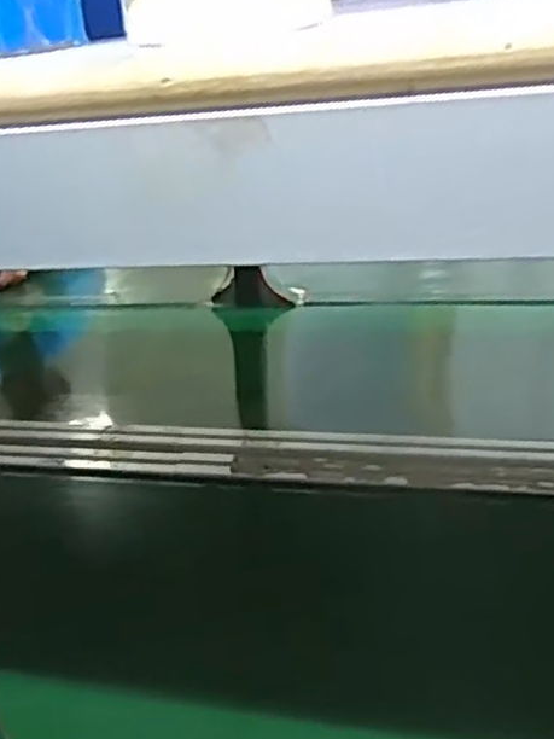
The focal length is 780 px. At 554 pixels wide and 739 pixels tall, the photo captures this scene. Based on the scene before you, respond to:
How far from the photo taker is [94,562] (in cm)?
74.8

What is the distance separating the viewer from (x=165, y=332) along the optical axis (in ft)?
4.43

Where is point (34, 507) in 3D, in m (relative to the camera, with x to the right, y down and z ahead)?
(-0.240, 0.136, 0.733)

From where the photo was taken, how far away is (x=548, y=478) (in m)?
0.79

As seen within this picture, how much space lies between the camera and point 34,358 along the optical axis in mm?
1749

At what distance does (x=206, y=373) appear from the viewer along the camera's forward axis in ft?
4.42

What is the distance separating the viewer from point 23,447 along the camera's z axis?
0.83 metres

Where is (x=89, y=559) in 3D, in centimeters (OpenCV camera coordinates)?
(-18.8, 19.1, 74.7)

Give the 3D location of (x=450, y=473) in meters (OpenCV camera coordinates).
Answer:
(0.167, 0.109, 0.804)

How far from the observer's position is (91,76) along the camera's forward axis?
0.35 m

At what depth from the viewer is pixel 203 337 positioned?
4.373 feet

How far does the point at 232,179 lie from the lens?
27.6 cm
